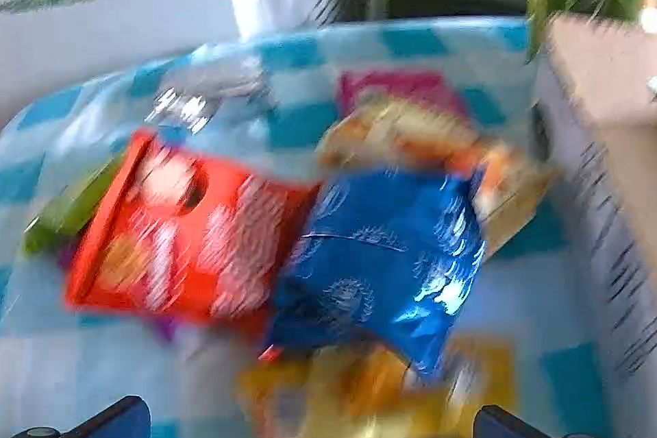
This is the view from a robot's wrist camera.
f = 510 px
Prompt: In the actual world, the pink packet near <425, 87> is how far from the blue packet near <387, 257>? Tell me briefly.
Response: They're about 20 centimetres apart.

Prompt: teleop here, will the blue packet near <387, 257> fit between the pads at 3.9 centimetres open? (yes/no)
Response: No

Prompt: What depth does the camera see the blue packet near <387, 257> at? Tell me briefly.
Response: About 18 centimetres.

Prompt: What is the distance between the camera and the pink packet near <425, 87>? Tell me briefly.
Response: Depth: 33 centimetres.

